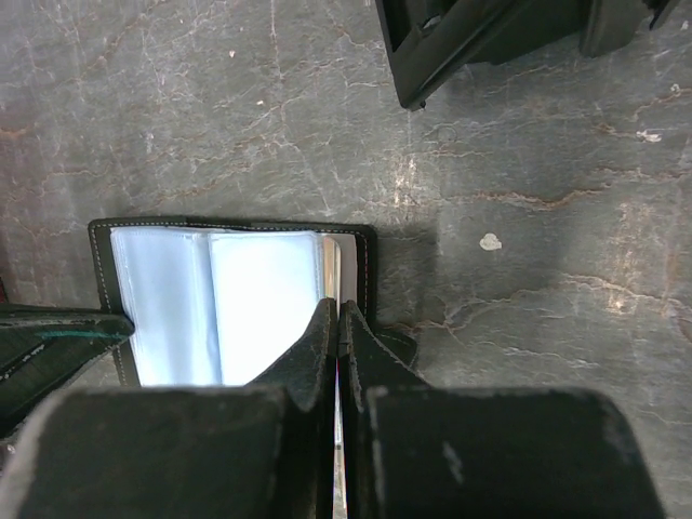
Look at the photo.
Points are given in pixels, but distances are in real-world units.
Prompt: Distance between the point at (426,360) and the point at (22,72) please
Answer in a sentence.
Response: From the point at (426,360) to the point at (22,72) it is 0.289 m.

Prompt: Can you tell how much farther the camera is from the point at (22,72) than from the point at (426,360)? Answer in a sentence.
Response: The point at (22,72) is more remote from the camera than the point at (426,360) by 0.086 m.

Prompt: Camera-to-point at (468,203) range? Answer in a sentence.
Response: The picture puts the point at (468,203) at a depth of 0.152 m.

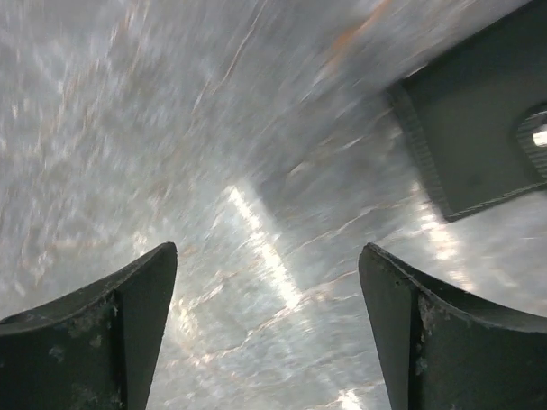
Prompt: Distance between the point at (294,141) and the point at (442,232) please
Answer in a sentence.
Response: From the point at (294,141) to the point at (442,232) it is 0.093 m.

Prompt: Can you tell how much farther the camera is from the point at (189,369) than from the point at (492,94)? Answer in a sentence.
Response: The point at (189,369) is more remote from the camera than the point at (492,94) by 0.091 m.

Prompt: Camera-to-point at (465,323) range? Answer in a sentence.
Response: The picture puts the point at (465,323) at a depth of 0.071 m.

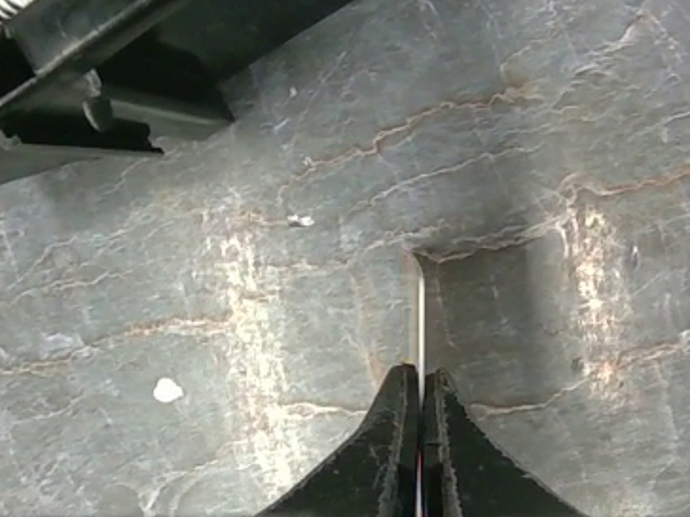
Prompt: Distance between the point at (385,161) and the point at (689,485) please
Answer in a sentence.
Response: From the point at (385,161) to the point at (689,485) it is 0.107 m.

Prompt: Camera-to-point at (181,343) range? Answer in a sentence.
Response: The picture puts the point at (181,343) at a depth of 0.190 m.

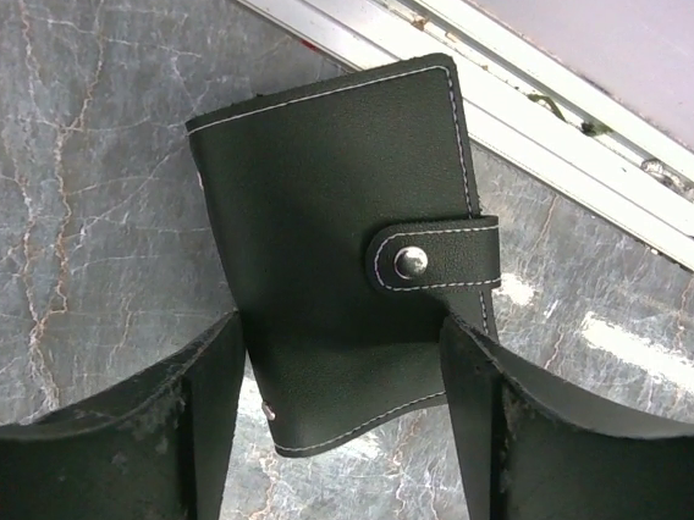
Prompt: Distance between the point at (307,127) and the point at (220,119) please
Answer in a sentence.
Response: From the point at (307,127) to the point at (220,119) it is 0.022 m.

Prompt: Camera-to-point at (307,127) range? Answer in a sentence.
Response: The picture puts the point at (307,127) at a depth of 0.124 m.

